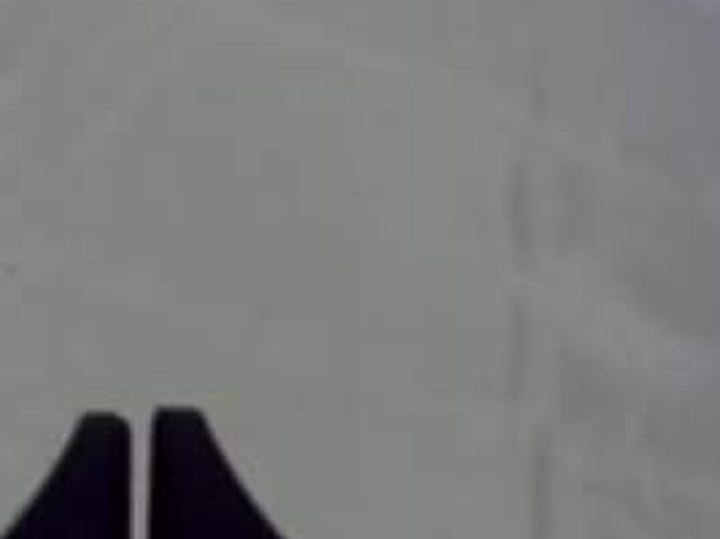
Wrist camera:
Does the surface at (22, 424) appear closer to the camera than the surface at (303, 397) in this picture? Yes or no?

yes

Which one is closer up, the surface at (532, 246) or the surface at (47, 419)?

the surface at (47, 419)

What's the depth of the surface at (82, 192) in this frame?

14.3 inches

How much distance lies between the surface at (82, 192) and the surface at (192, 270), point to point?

2.0 inches

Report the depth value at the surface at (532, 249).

16.9 inches

